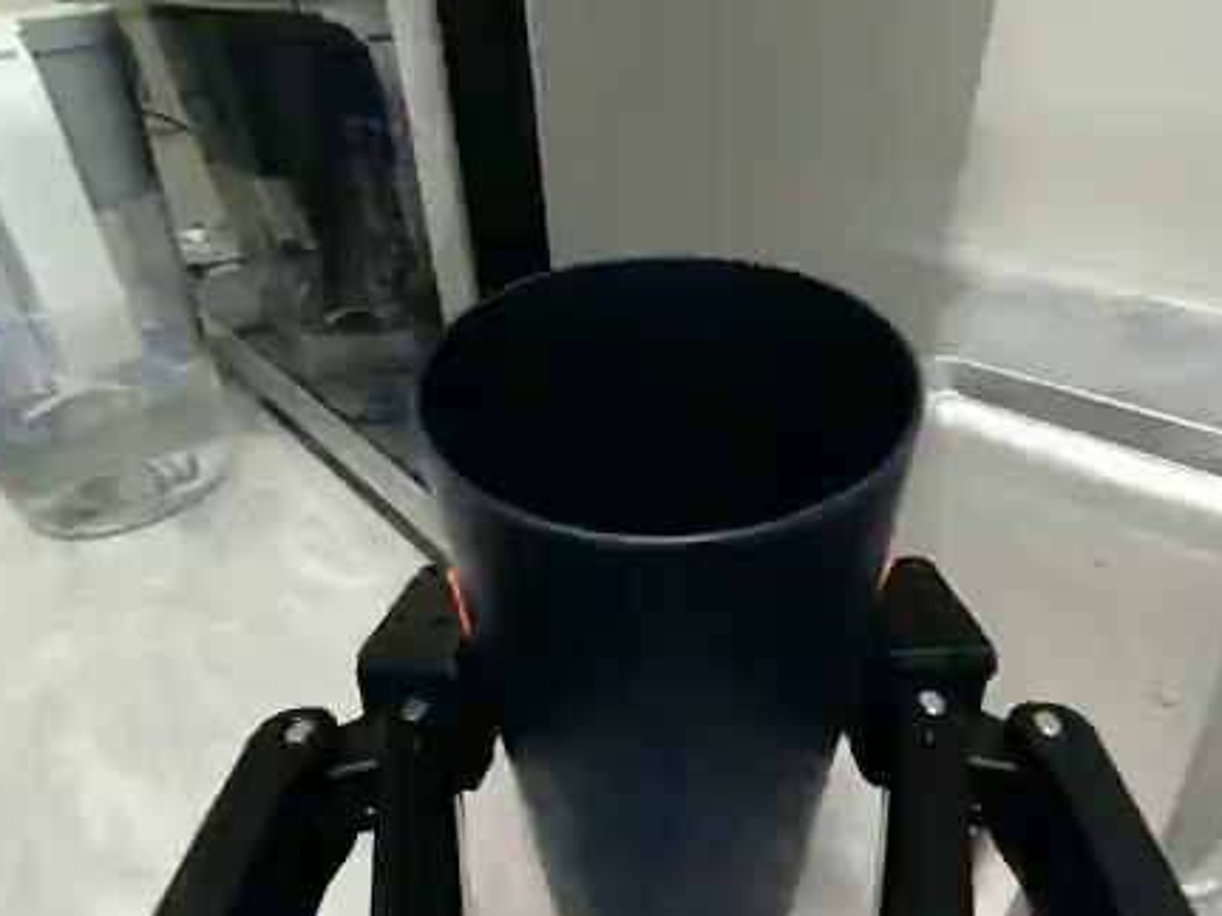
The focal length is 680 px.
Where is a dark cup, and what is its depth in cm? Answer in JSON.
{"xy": [670, 440], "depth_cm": 16.3}
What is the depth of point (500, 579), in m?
0.092
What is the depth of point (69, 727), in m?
0.270
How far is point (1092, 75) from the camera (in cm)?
43.2
